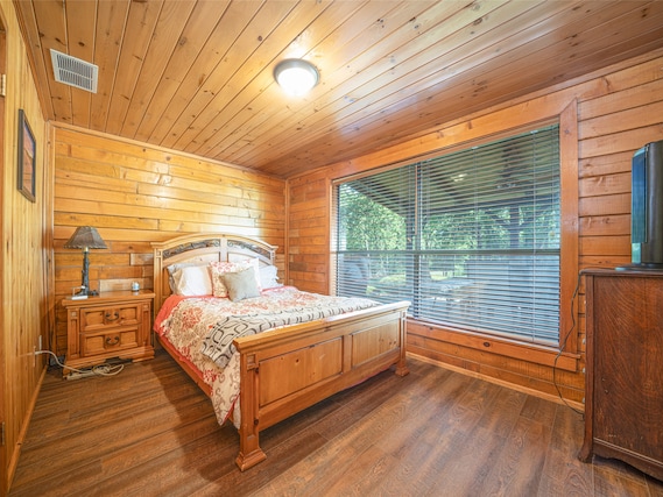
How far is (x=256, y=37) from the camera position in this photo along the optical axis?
164 centimetres

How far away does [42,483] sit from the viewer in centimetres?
129

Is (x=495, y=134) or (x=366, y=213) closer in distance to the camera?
(x=495, y=134)

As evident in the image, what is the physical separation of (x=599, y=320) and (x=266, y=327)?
6.21 feet

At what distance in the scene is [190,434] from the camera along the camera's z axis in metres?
1.68

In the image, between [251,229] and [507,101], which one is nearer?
[507,101]

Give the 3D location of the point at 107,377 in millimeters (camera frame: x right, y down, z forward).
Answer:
(-1975, 1137, 2370)

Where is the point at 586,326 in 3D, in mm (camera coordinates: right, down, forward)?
(1448, 444, 1615)

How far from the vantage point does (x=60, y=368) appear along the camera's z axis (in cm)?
250

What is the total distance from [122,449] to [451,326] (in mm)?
2692

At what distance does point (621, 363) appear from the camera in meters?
1.51

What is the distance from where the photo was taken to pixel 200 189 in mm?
3555

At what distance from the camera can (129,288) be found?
9.92 ft

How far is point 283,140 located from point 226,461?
9.44ft

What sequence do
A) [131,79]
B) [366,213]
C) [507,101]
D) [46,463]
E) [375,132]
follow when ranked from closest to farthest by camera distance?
[46,463], [131,79], [507,101], [375,132], [366,213]

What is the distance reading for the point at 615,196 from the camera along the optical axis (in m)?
1.94

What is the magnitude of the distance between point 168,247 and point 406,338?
9.25ft

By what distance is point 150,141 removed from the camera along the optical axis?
10.1 ft

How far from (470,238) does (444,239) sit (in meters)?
0.25

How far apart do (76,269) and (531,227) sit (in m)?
4.29

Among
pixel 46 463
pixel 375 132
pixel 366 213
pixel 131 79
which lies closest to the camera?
pixel 46 463

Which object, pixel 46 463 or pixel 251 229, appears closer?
pixel 46 463

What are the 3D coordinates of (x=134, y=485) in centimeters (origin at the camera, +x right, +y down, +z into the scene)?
(-95, 115, 130)
